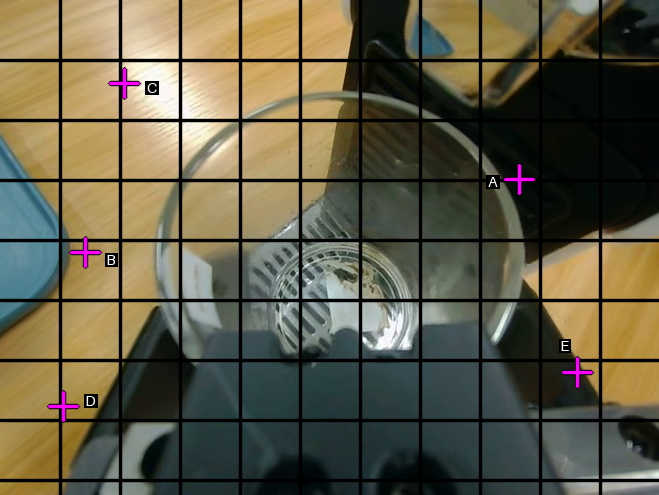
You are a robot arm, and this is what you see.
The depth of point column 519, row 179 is 7.8 cm.
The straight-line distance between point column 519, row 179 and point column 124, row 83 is 24.5 cm.
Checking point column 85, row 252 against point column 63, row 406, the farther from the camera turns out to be point column 85, row 252.
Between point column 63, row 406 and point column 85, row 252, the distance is 7.5 cm.
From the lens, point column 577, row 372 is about 6.9 cm away.
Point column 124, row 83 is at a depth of 20.0 cm.
